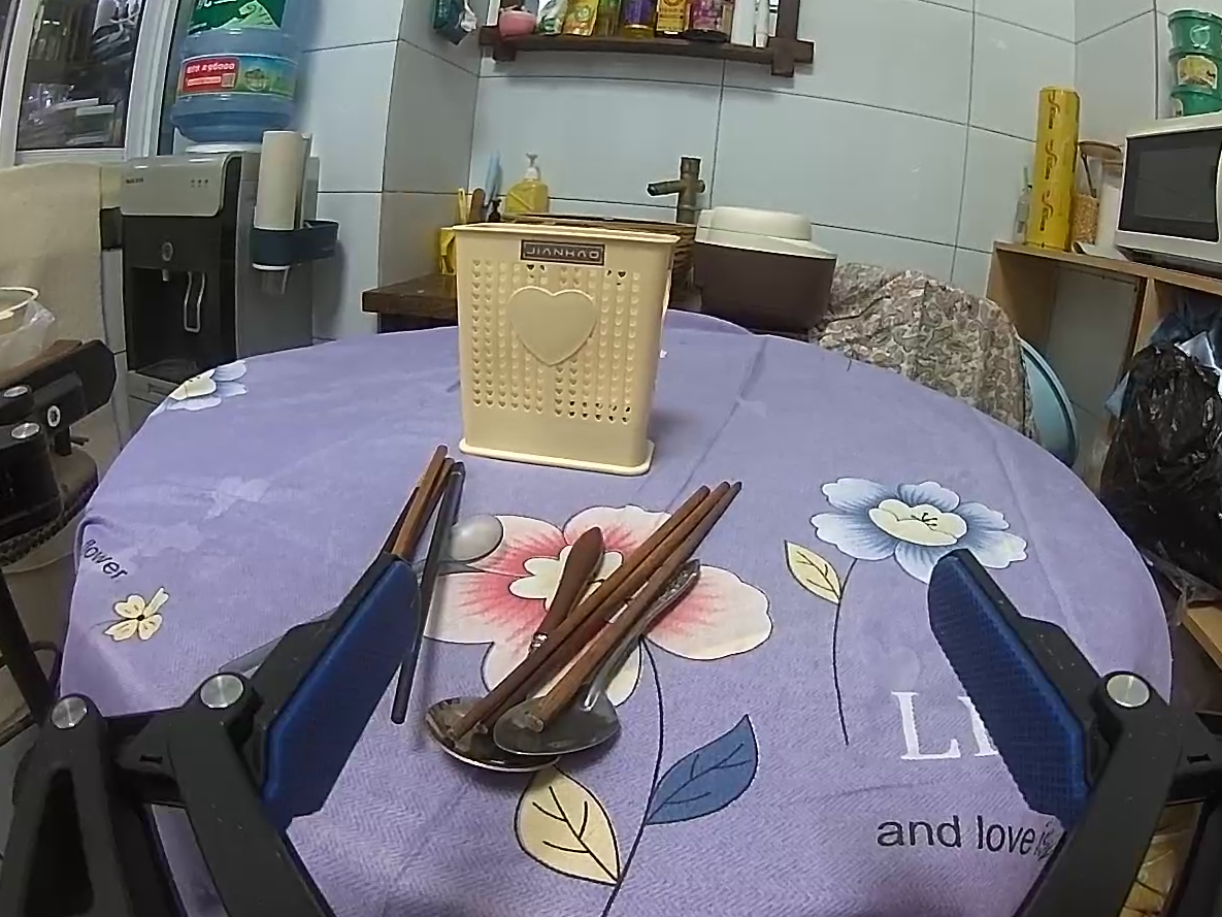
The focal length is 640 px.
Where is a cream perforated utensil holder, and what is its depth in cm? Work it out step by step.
Pixel: (564, 349)
Opposite edges: (458, 333), (658, 355)
Span in pixels = sqrt((658 - 458)^2 + (355 - 333)^2) = 201 px
True span ≈ 13.3 cm
Depth = focal length * true span / span in pixels = 640 * 13.3 / 201 = 42.3 cm
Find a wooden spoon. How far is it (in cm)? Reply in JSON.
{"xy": [574, 576], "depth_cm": 28.8}
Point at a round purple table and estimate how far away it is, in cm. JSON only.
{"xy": [879, 637], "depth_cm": 26.3}
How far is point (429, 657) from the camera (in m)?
0.225
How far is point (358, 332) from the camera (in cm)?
115.5
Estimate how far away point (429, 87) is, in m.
1.167
